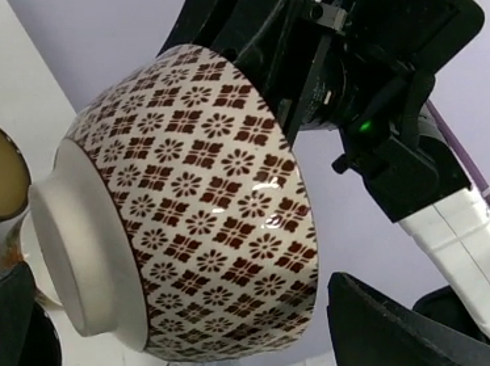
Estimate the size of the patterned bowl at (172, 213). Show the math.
Physical span ≈ 9.3 cm
Edges: (126, 79), (219, 358)
Span in pixels = sqrt((219 - 126)^2 + (358 - 79)^2) = 294 px
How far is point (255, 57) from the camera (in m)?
0.230
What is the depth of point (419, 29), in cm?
28.5
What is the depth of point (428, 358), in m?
0.085
